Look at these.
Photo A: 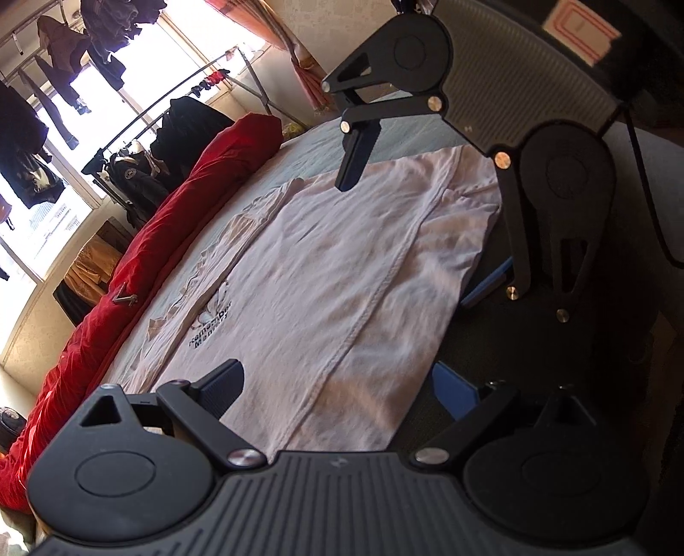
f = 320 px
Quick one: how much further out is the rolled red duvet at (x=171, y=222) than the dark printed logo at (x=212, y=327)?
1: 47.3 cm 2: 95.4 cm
1

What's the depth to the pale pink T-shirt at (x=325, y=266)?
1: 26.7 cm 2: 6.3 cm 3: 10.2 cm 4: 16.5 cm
1

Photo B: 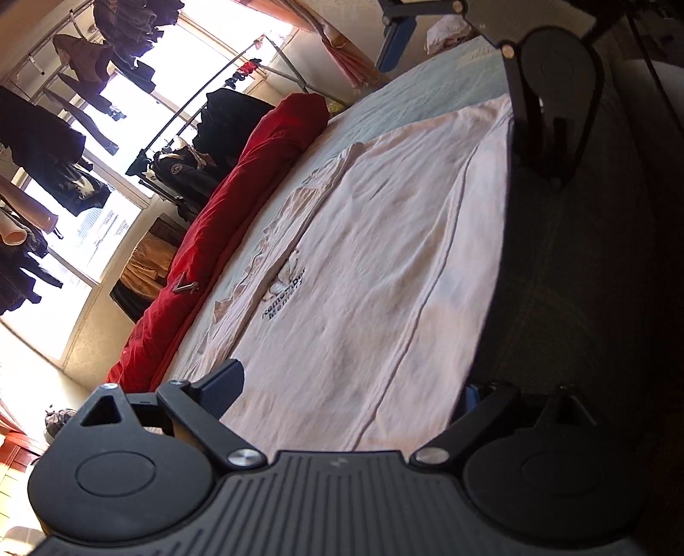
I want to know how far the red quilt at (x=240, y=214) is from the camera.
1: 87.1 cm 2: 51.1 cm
1

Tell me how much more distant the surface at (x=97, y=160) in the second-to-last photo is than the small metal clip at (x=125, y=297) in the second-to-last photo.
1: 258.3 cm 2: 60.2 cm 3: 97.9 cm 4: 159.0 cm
2

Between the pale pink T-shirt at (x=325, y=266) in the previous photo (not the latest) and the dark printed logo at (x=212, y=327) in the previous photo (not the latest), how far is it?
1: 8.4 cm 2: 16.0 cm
2

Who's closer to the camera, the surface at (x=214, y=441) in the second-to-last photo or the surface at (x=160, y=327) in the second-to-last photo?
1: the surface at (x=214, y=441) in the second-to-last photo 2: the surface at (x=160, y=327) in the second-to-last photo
1

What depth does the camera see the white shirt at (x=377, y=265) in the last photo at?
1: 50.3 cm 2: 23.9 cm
2

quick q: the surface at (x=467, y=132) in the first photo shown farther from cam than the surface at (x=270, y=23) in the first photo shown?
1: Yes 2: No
2

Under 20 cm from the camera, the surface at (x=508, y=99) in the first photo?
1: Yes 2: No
1

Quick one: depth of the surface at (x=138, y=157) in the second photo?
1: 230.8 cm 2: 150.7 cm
2

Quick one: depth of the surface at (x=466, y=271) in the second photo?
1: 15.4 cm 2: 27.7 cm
1

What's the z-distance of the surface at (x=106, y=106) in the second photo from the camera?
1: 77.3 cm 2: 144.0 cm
2

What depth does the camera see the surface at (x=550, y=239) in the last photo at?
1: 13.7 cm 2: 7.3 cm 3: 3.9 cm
1

